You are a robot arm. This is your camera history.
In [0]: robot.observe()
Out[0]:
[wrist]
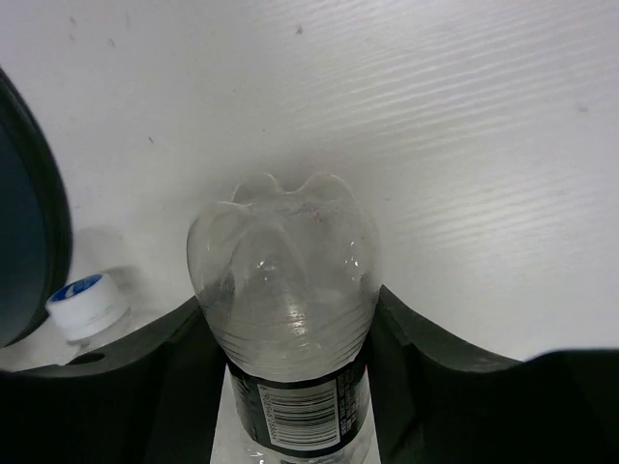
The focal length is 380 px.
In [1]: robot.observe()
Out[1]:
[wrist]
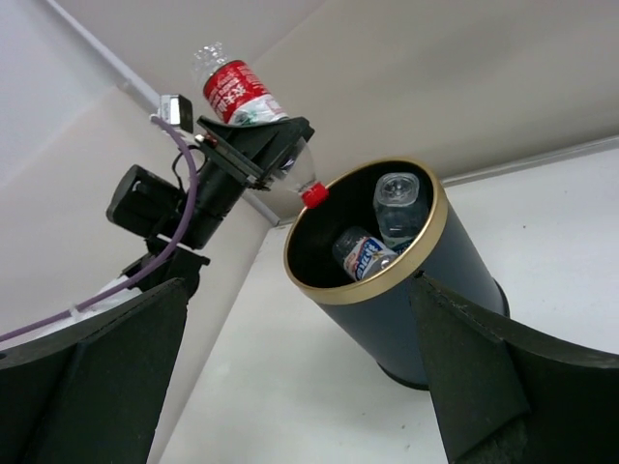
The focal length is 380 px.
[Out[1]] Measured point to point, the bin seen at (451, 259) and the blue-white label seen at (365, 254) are 11 cm apart.
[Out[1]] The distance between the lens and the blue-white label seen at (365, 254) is 50 cm.
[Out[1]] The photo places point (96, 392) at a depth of 9 cm.
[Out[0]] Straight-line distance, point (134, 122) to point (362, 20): 11 cm.
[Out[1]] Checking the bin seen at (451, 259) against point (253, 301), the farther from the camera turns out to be point (253, 301).
